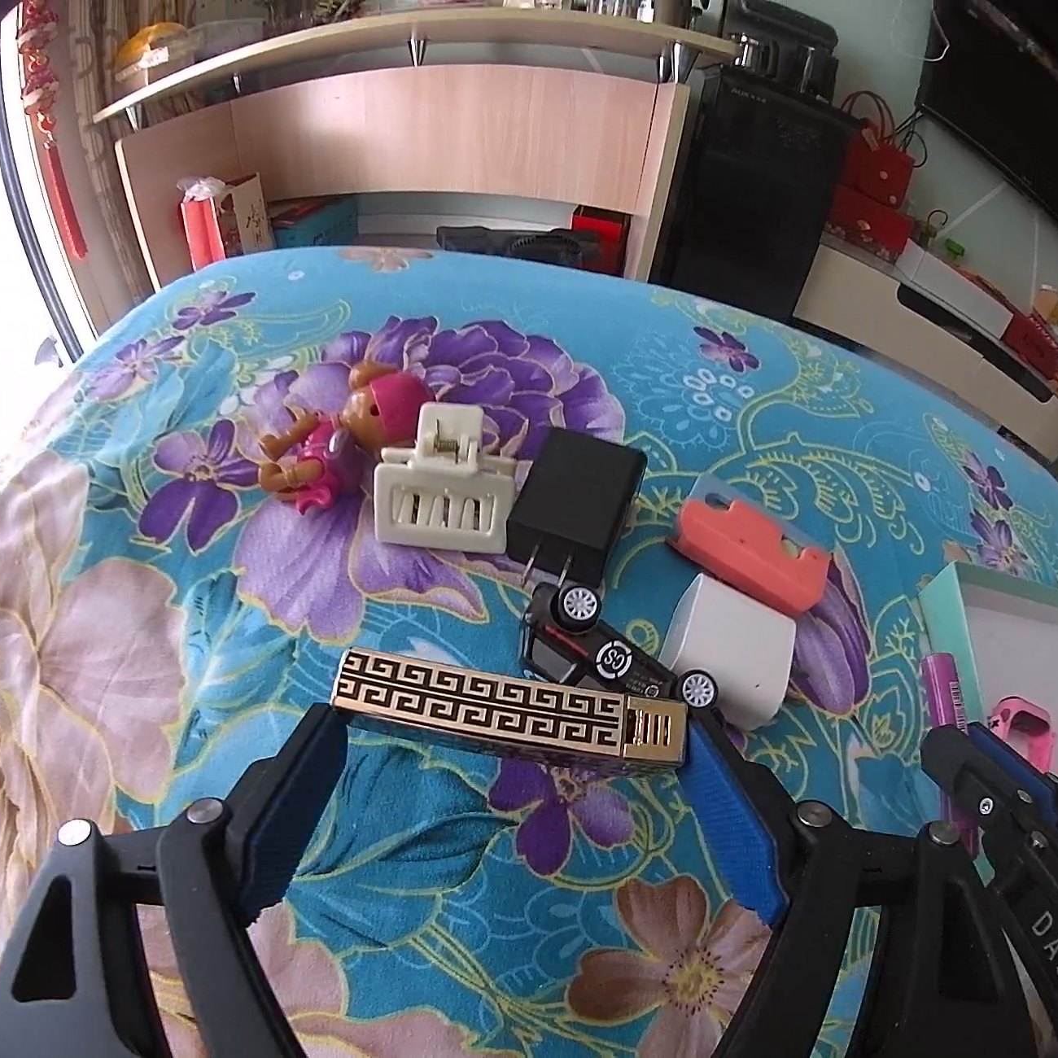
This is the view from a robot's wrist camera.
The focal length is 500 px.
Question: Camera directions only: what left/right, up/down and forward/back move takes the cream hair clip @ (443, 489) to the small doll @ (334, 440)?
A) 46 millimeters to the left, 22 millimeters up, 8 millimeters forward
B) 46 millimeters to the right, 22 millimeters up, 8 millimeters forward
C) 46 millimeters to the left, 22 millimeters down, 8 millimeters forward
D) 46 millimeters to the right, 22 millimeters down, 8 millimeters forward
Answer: A

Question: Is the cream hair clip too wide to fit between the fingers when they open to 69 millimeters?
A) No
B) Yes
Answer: A

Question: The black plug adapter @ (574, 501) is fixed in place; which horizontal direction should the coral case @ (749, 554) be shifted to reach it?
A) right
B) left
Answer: B

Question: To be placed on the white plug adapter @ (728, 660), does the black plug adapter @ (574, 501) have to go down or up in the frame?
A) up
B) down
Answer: B

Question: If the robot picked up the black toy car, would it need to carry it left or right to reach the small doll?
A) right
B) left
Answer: B

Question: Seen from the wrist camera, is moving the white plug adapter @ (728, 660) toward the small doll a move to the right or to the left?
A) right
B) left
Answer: B

